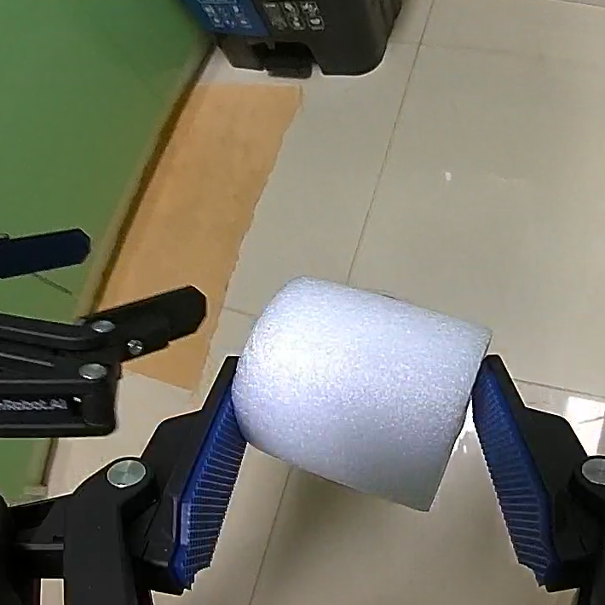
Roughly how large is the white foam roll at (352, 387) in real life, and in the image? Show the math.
Actual size ≈ 3.9 cm
Opposite edges: (324, 476), (382, 296)
Size in pixels = √((382 − 324)² + (476 − 296)²) = 189 px
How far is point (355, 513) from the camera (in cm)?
69.0
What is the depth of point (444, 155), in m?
0.876
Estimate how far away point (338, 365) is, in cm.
9.9
